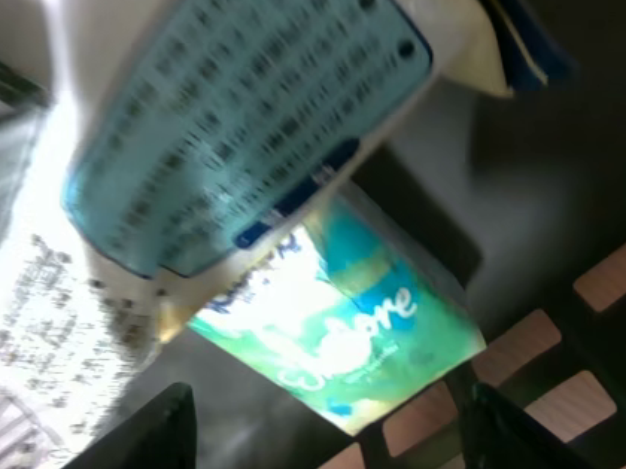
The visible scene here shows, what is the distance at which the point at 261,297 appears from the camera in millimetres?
103

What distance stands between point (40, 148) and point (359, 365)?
80mm

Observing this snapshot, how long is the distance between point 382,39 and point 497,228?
8.1 cm

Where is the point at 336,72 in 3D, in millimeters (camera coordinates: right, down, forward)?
(3, -23, 68)

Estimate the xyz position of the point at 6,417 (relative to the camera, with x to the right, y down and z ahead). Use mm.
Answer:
(-62, 37, 99)

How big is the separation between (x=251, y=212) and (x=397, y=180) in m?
0.06

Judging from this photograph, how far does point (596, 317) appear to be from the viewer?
120 millimetres

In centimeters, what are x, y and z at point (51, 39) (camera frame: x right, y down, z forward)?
(-3.6, -2.7, 6.8)

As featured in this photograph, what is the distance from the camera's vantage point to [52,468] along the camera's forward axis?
4.06 inches

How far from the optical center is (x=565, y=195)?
0.417 ft

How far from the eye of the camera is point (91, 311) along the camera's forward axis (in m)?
0.09

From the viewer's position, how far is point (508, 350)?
0.13 metres

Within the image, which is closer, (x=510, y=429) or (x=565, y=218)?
(x=510, y=429)

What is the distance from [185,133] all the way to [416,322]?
0.07 meters

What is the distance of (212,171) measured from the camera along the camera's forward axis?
7.3cm

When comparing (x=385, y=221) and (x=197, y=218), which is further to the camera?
(x=385, y=221)

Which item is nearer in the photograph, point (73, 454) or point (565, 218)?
point (73, 454)

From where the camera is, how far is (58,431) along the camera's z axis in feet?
0.33

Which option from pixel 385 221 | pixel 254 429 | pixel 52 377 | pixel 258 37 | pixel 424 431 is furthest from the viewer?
pixel 254 429

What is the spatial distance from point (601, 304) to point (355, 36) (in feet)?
0.32

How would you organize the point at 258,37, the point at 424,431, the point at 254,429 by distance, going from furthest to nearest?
1. the point at 254,429
2. the point at 424,431
3. the point at 258,37

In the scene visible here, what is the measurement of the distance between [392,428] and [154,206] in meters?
0.11

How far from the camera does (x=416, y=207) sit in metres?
0.13
